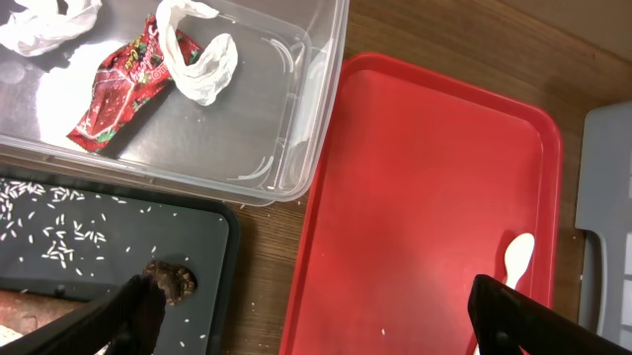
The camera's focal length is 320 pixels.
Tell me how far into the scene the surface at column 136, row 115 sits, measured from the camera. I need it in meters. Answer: 0.284 meters
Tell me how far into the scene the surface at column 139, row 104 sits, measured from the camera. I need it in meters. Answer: 0.270 meters
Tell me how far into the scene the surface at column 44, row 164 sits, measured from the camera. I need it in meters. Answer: 0.263 meters
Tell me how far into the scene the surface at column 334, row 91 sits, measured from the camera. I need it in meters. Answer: 0.232 meters
